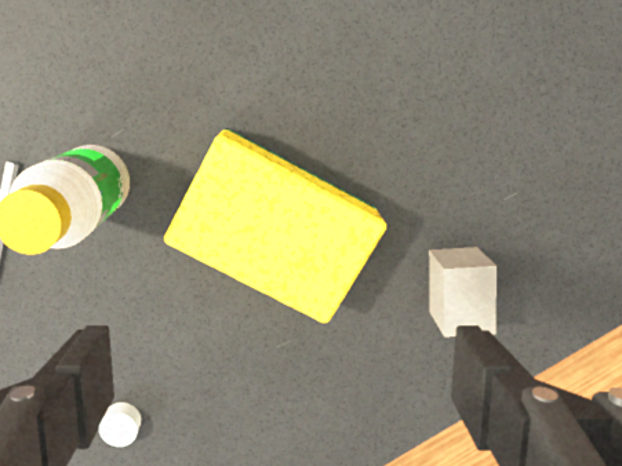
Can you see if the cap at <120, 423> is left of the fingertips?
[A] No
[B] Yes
B
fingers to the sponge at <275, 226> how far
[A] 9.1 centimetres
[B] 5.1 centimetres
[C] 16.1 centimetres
C
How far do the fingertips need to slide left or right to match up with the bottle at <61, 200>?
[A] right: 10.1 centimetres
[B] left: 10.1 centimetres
B
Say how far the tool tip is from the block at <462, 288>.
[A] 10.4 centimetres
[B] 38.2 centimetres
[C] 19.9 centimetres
C
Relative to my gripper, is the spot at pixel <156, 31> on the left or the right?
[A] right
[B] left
B
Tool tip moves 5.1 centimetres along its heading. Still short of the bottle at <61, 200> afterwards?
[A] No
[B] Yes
B
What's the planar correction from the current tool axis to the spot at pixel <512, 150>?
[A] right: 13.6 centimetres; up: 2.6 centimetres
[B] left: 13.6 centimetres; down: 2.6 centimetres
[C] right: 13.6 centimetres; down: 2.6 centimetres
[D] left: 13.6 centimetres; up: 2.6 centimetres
A
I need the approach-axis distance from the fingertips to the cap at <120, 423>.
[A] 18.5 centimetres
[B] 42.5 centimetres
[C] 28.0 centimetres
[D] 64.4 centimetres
A
